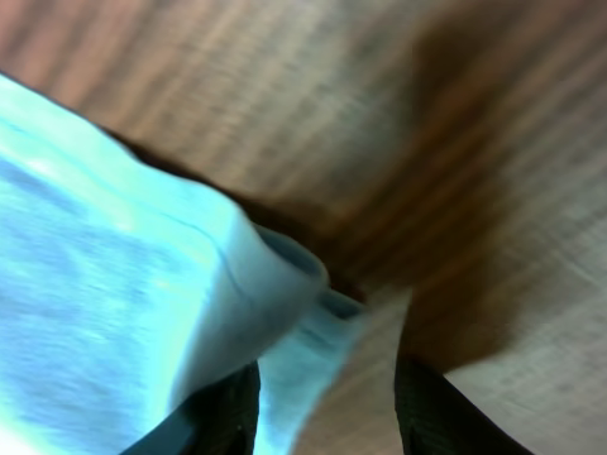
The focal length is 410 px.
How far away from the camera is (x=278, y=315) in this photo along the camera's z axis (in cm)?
9.0

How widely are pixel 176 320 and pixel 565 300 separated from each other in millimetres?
83

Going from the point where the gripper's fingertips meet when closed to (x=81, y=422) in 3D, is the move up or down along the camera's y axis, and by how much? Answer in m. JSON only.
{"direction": "down", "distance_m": 0.020}

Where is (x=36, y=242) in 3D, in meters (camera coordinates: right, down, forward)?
(-0.061, 0.003, 0.097)

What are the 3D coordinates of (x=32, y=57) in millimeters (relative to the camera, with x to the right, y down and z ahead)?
(-55, -35, 86)

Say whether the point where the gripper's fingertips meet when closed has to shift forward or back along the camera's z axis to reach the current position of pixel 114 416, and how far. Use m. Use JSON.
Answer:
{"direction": "forward", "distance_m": 0.021}

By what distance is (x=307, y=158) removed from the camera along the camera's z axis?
79mm

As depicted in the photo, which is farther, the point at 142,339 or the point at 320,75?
the point at 142,339

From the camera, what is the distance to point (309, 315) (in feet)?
0.297

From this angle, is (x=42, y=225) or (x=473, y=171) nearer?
(x=473, y=171)

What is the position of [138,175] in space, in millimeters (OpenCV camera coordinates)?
(-34, -11, 87)

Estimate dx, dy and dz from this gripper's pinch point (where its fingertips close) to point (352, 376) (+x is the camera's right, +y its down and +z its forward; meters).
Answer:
(0.006, 0.002, 0.005)

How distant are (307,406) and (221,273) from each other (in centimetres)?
4.4

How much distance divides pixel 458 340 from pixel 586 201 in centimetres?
3.8

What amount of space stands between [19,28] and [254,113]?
5.1 cm

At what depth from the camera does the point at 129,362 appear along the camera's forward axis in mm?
107

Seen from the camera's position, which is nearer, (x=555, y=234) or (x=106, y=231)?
(x=555, y=234)

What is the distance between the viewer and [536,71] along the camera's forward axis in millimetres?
63

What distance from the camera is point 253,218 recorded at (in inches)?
3.47

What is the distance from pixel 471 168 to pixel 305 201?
0.105ft

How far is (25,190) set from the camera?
0.307 feet

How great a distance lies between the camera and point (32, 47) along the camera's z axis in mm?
85

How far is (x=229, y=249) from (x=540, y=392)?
0.075 m

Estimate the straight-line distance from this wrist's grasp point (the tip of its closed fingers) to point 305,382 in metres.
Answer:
0.008

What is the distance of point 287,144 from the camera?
0.079 meters
